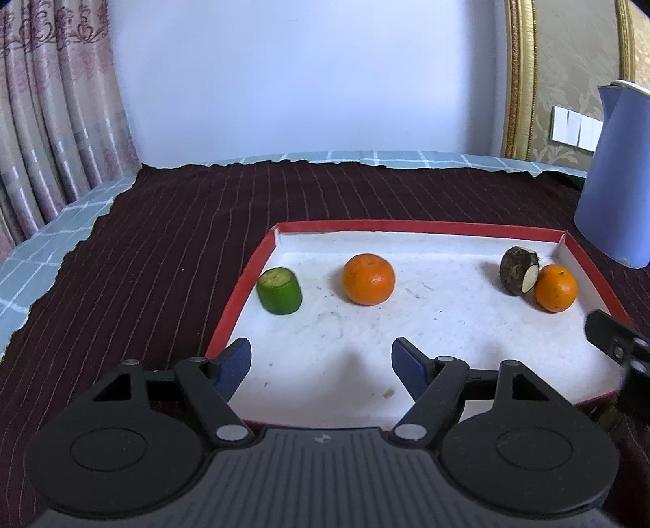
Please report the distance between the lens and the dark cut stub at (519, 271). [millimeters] 215 mm.
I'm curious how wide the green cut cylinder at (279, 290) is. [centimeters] 3.3 cm.
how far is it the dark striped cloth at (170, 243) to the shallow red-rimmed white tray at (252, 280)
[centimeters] 17.4 cm.
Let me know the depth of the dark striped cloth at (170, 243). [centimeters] 34.6 cm.
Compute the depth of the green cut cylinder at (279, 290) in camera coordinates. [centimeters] 22.8 cm.
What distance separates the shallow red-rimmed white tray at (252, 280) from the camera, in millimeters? 240 mm.
